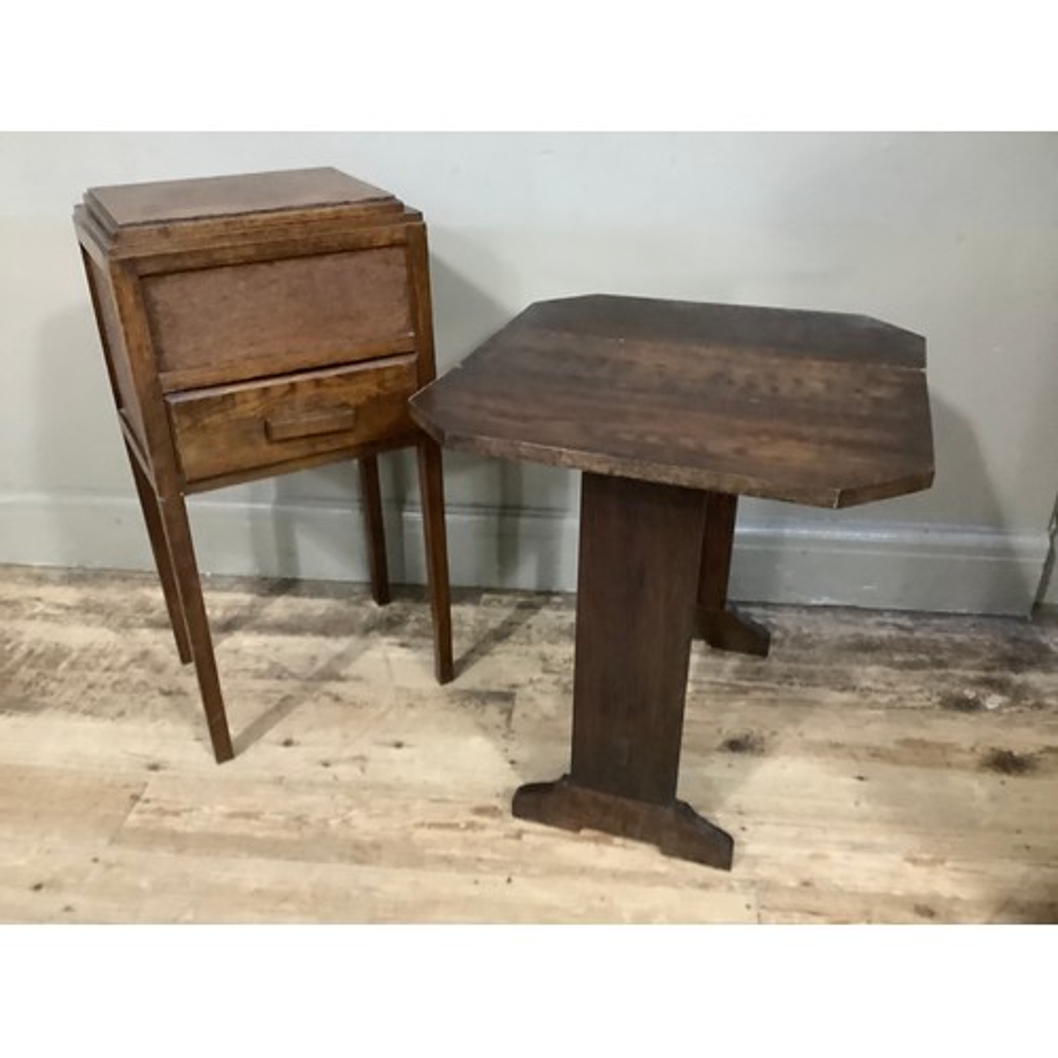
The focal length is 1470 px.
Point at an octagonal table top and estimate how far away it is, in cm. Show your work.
Pixel: (699, 396)
Endpoints: (420, 392), (927, 413)
Span in the image = √((927 − 420)² + (413 − 392)²) = 507 px
Real span ≈ 59.0 cm
Depth = focal length × real span / span in the image = 1470 × 59.0 / 507 = 171.1 cm
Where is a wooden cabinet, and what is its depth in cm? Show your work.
Pixel: (261, 360)
Endpoints: (231, 754), (235, 178)
Span in the image = √((235 − 231)² + (754 − 178)²) = 576 px
Real span ≈ 71.9 cm
Depth = focal length × real span / span in the image = 1470 × 71.9 / 576 = 183.5 cm
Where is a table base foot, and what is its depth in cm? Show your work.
Pixel: (627, 819)
Endpoints: (515, 792), (733, 847)
Span in the image = √((733 − 515)² + (847 − 792)²) = 225 px
Real span ≈ 29.3 cm
Depth = focal length × real span / span in the image = 1470 × 29.3 / 225 = 191.4 cm
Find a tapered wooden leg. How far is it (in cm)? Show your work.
Pixel: (631, 673)
Endpoints: (627, 834), (640, 483)
Span in the image = √((640 − 627)² + (834 − 483)²) = 351 px
Real span ≈ 43.4 cm
Depth = focal length × real span / span in the image = 1470 × 43.4 / 351 = 181.8 cm
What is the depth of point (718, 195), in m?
2.14
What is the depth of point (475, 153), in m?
2.14
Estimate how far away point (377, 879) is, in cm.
187.2
